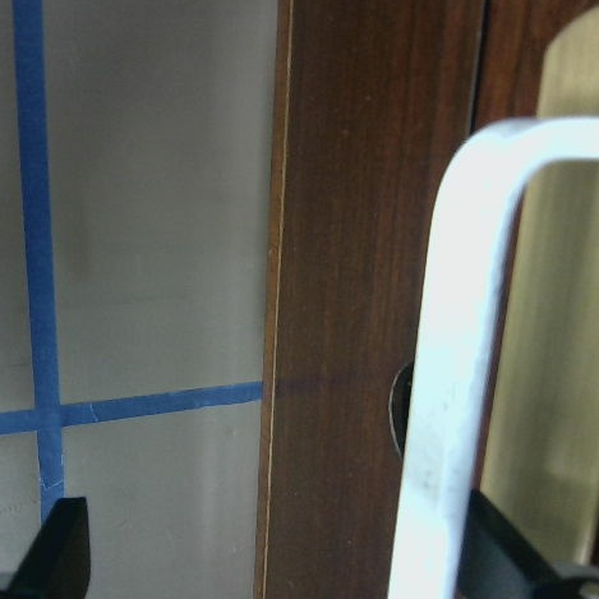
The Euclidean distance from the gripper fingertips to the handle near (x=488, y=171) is 10.3 cm.
